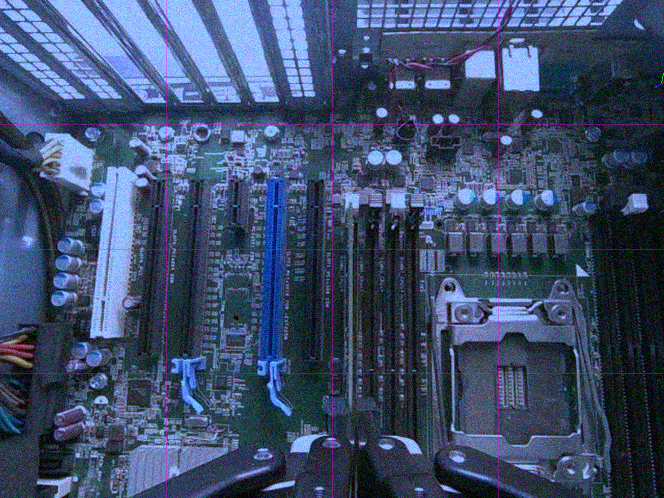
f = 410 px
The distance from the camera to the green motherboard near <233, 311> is 20.9 cm.
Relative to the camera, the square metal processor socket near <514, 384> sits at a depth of 19.6 cm.
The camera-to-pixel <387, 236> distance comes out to 20.9 cm.
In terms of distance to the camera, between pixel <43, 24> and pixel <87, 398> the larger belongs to pixel <87, 398>.
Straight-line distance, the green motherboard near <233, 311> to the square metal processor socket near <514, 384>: 14.3 cm.
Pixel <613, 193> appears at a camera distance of 19.6 cm.
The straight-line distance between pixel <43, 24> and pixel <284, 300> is 15.4 cm.
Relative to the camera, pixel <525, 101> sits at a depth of 19.9 cm.
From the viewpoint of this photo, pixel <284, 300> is 20.9 cm away.
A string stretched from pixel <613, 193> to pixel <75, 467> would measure 29.6 cm.
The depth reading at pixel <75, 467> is 20.0 cm.
